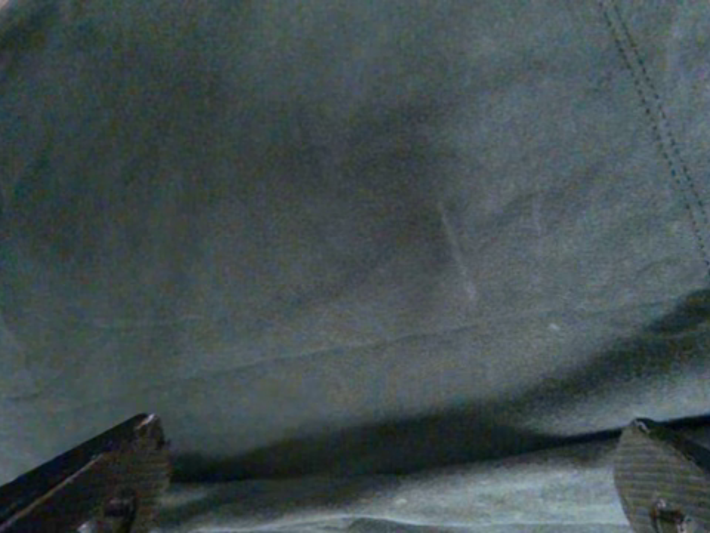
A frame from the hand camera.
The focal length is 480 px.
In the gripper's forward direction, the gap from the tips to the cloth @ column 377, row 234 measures 3.9in.
